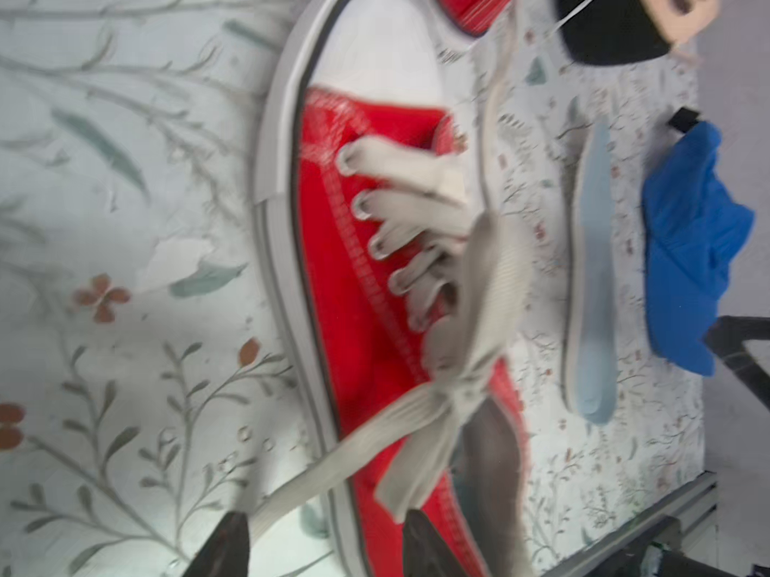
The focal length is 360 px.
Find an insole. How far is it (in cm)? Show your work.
Pixel: (593, 270)
Edges: (589, 127), (589, 422)
Span in pixels = 422 - 127 = 295 px
Actual span: about 22.4 cm
Depth = focal length * actual span / span in pixels = 360 * 22.4 / 295 = 27.3 cm
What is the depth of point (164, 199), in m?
0.126
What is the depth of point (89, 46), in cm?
11.5
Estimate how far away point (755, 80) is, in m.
0.533
